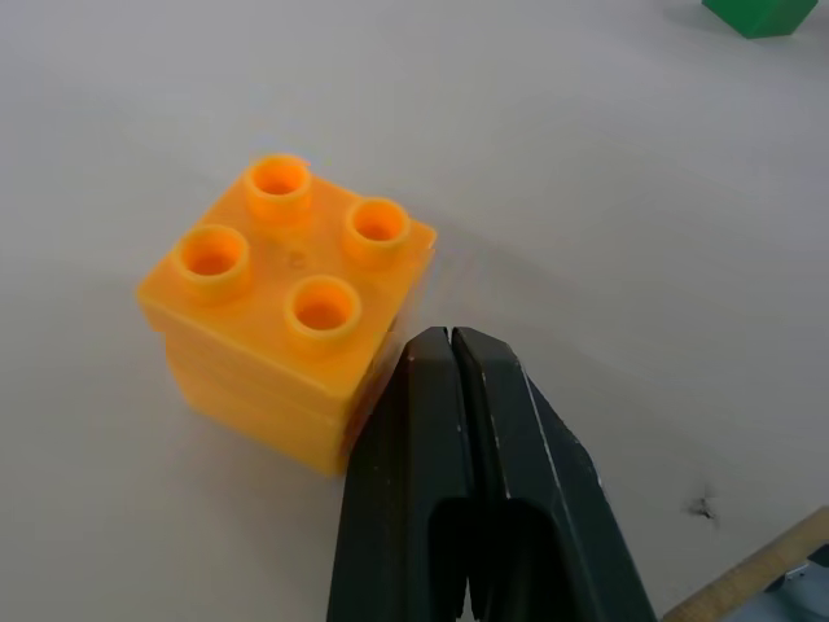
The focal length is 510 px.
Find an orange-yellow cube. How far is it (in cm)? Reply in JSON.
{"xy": [277, 303], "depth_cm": 7.5}
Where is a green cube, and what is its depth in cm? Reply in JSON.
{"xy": [755, 18], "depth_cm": 21.3}
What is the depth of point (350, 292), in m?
0.072
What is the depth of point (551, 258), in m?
0.133
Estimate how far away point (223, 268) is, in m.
0.078
